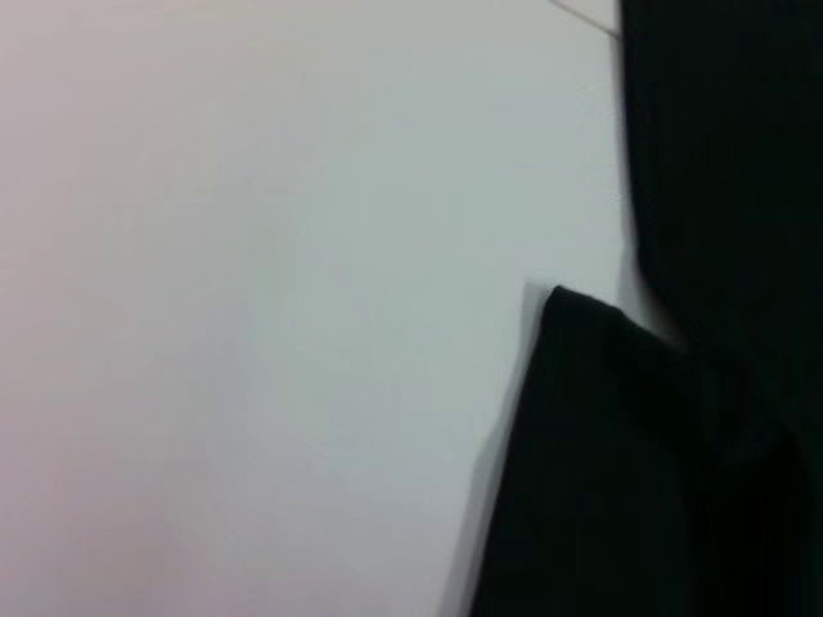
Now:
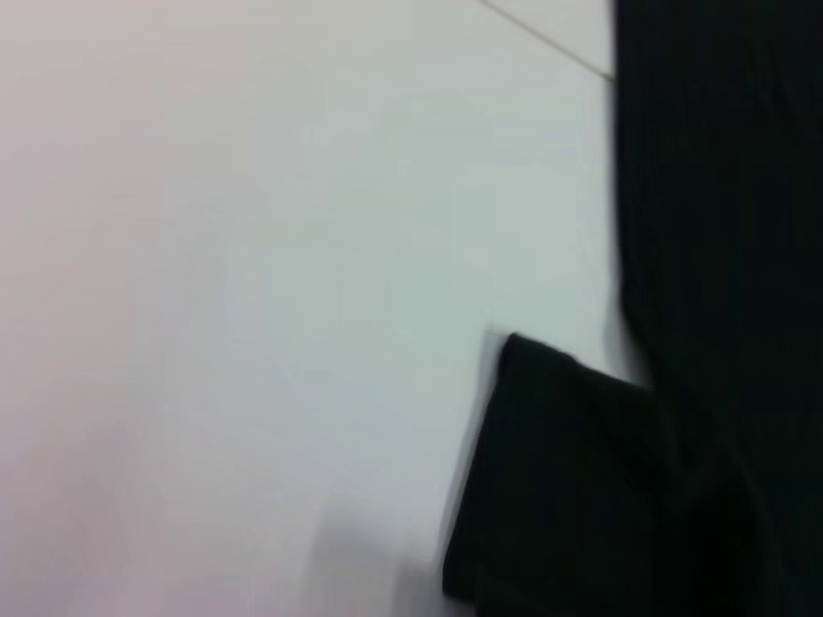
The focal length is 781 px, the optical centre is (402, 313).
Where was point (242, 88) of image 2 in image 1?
[203, 52]
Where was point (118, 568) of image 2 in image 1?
[71, 573]
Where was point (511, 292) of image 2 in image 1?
[507, 258]
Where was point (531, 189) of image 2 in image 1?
[526, 149]
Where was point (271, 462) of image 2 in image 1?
[244, 450]
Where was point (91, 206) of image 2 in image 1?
[36, 181]
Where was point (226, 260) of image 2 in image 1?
[189, 234]
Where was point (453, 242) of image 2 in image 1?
[441, 207]
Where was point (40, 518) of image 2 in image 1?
out of view
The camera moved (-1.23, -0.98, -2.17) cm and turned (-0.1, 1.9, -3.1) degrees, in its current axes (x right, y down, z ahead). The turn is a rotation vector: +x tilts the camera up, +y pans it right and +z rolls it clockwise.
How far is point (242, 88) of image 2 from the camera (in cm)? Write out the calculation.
In image 1: (203, 52)
Lens distortion: small
With the camera's turn undone = (203, 52) rotated by (0.1, -1.9, 3.1) degrees = (190, 37)
Shift in x = 190 - 242 = -52 px
Pixels from centre = 190 - 402 = -212 px
Depth = (focal length * move right - pixels from centre * move ahead) / shift = (781 * (-1.23) - (-212) * (-2.17)) / (-52) = (-960.63 - 460.04) / (-52) = -1420.67 / (-52) = 27.3 cm
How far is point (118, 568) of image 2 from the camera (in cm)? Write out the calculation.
In image 1: (71, 573)
Lens distortion: small
With the camera's turn undone = (71, 573) rotated by (0.1, -1.9, 3.1) degrees = (26, 556)
Shift in x = 26 - 118 = -92 px
Pixels from centre = 26 - 402 = -376 px
Depth = (focal length * move right - pixels from centre * move ahead) / shift = (781 * (-1.23) - (-376) * (-2.17)) / (-92) = (-960.63 - 815.92) / (-92) = -1776.55 / (-92) = 19.3 cm
